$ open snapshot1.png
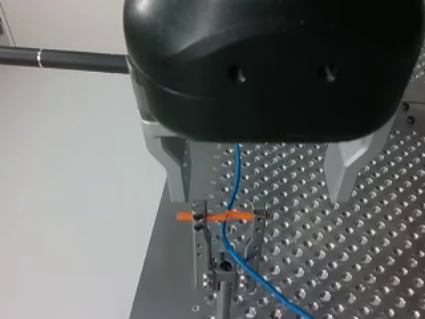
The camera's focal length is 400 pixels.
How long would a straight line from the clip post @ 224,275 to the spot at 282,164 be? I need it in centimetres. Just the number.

25.4

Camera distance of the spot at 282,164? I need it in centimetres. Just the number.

43.9

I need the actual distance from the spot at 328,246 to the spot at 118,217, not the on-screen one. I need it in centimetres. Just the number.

20.2

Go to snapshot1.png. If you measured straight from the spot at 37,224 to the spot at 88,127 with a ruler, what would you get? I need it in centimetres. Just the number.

16.7

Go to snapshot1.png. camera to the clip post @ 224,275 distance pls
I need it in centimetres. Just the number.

20.0

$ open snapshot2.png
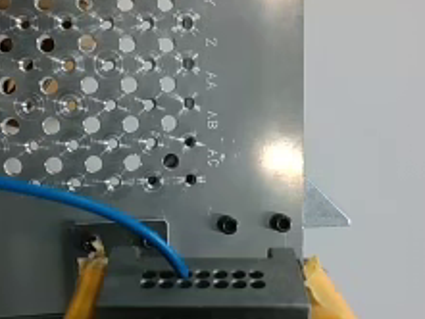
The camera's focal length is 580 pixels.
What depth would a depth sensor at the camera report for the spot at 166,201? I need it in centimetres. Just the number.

30.3

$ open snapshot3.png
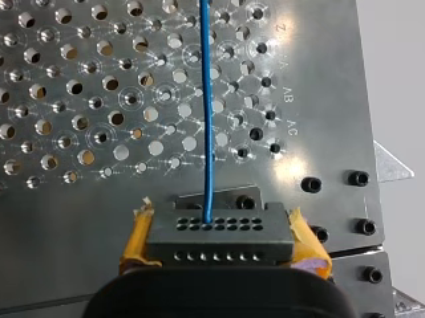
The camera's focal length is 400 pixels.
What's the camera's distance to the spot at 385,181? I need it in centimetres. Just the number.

26.5

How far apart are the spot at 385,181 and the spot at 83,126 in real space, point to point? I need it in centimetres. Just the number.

19.5

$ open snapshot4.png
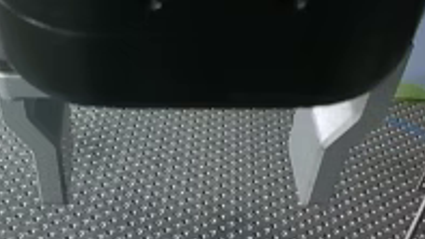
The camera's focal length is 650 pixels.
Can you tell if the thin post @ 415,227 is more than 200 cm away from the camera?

nope

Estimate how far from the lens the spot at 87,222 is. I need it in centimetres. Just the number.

69.1

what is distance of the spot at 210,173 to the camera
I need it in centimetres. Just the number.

81.3

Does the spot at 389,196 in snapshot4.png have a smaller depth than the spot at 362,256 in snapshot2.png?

nope

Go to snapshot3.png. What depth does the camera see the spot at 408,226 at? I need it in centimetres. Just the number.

27.9

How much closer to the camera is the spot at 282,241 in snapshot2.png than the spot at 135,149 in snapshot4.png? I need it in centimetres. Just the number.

50.9

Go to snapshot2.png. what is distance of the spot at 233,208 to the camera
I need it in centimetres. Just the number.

31.0

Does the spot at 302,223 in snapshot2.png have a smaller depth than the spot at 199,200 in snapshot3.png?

nope

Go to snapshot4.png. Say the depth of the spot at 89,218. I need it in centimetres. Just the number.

69.9

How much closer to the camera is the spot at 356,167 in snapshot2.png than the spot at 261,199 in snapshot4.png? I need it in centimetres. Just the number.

44.4

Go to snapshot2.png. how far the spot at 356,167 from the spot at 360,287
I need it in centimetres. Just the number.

7.5

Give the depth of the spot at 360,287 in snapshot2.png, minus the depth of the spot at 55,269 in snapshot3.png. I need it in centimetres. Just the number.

12.9

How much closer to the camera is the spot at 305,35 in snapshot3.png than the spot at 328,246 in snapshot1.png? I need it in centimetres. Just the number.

11.9

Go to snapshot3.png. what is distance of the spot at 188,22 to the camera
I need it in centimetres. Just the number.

23.5

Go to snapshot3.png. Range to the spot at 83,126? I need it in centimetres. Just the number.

23.0

